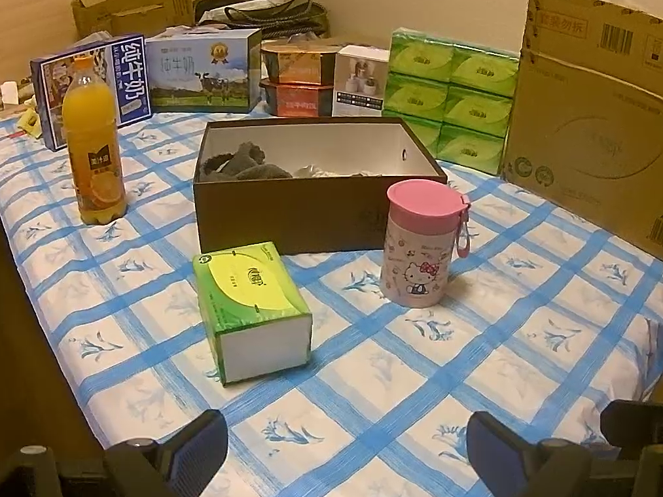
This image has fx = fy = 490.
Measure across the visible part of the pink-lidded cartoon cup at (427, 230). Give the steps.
Physical span ≈ 15.7 cm
Endpoints: (421, 306), (431, 181)
Span in the image = sqrt((431 - 421)^2 + (306 - 181)^2) = 125 px
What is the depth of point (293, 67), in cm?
105.6
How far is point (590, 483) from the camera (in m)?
0.084
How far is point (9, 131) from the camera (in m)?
1.072
